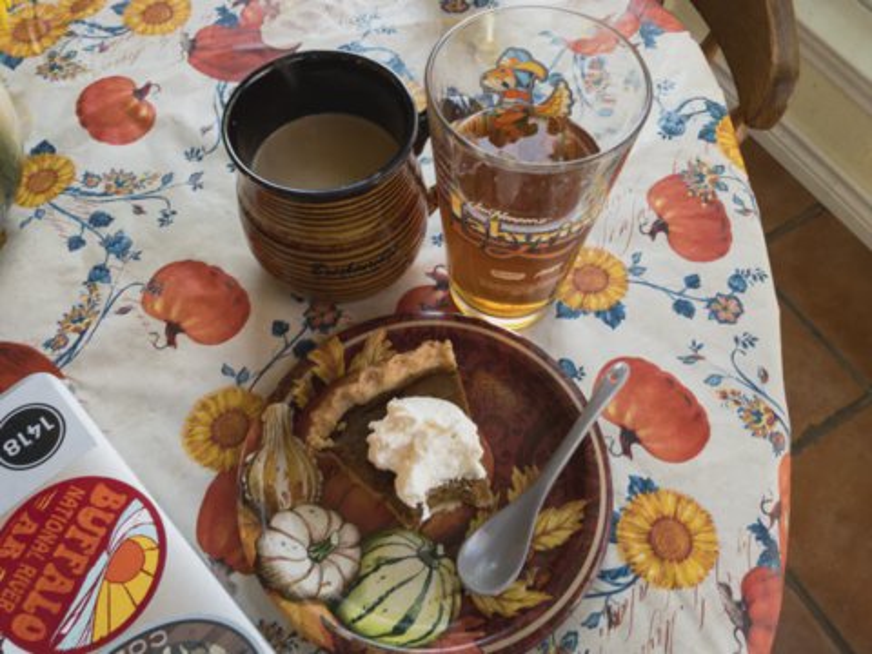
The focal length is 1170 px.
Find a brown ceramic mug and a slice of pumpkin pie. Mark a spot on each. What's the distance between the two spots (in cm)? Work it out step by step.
Brown ceramic mug: pixel (342, 215), depth ~ 56.3 cm
Slice of pumpkin pie: pixel (404, 433), depth ~ 55.9 cm
Offset in the image plane ~ 10.9 cm
Depth offset = 56.3 - 55.9 = 0.4 cm
Distance = sqrt(offset in the image plane**2 + depth offset**2) = sqrt(10.9**2 + 0.4**2) = 10.9 cm
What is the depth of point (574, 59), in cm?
62.0
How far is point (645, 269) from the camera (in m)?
0.65
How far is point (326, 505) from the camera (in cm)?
56.3
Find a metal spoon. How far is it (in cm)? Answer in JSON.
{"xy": [520, 515], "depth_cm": 55.5}
